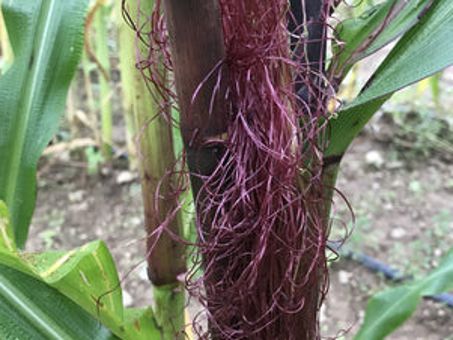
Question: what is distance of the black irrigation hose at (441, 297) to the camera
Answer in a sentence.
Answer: The black irrigation hose at (441, 297) lies at roughly 952 mm from the camera.

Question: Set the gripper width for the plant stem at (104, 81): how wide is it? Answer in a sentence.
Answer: The breadth of the plant stem at (104, 81) is about 16 mm.

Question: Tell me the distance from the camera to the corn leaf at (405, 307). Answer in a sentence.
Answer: The corn leaf at (405, 307) lies at roughly 674 mm from the camera.

